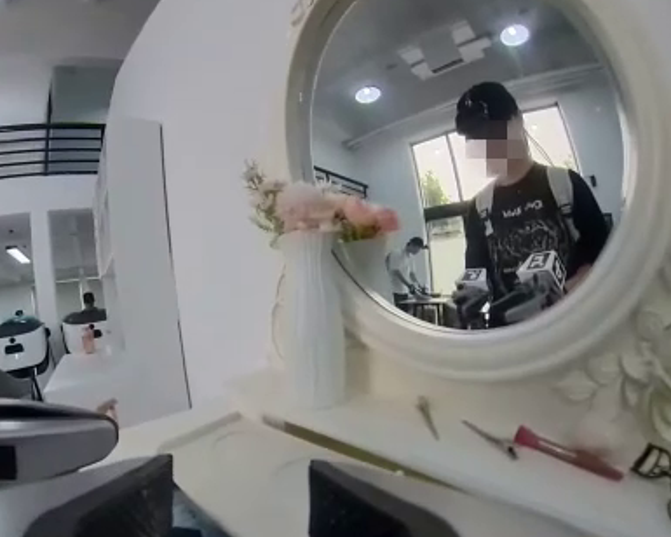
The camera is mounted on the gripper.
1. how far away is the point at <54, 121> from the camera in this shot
80.1 inches
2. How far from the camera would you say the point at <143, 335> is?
33.5 inches
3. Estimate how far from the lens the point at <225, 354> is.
27.2 inches
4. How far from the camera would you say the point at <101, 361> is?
37.0 inches
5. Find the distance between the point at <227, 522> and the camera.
5.2 inches
